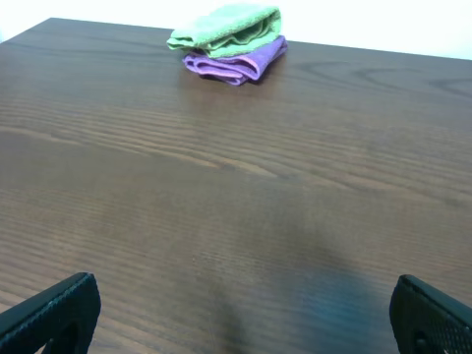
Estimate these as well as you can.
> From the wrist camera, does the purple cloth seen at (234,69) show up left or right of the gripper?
Easy: left.
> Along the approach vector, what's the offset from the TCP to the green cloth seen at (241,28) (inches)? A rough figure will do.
16 in ahead.
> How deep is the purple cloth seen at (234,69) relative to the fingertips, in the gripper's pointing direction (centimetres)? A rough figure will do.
Roughly 39 cm ahead of the tips.
